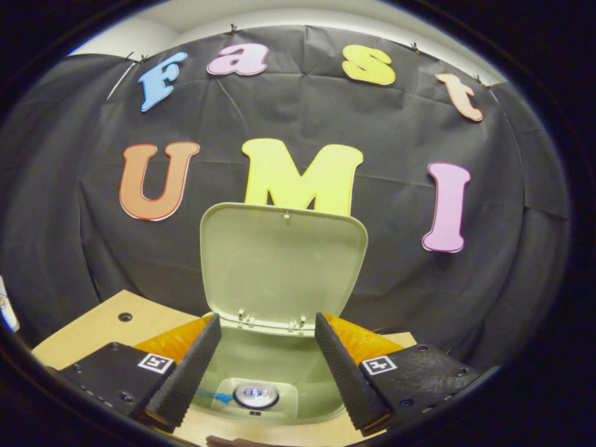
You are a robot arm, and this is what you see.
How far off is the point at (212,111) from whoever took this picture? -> 49.6 centimeters.
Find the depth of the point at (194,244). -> 54.4 centimeters.
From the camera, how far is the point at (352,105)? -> 48.6 centimeters.
